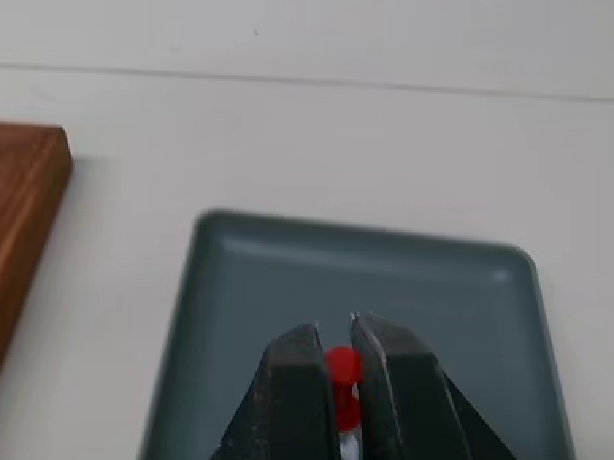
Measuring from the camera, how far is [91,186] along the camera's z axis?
7.64 inches

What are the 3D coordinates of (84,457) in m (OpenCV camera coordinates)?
(-0.051, 0.053, 0.139)

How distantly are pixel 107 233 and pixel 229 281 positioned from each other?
0.040m

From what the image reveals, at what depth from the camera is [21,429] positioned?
140mm

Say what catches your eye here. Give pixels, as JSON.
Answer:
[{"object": "dark grey tray", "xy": [253, 356]}]

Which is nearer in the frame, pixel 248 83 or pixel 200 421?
pixel 200 421

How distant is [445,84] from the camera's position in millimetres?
262

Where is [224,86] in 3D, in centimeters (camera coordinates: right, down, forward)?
(-3.2, -5.4, 24.1)

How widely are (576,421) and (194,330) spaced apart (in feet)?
0.344

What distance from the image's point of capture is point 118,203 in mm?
192

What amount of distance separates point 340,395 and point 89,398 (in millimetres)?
88

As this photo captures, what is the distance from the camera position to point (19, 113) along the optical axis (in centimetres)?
21.3

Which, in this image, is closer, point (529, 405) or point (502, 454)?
point (502, 454)

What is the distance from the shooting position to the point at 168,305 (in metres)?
0.172

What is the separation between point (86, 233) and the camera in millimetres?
181

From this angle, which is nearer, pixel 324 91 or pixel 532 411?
pixel 532 411

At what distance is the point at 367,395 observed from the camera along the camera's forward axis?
7.8cm

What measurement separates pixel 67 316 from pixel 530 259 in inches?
5.27
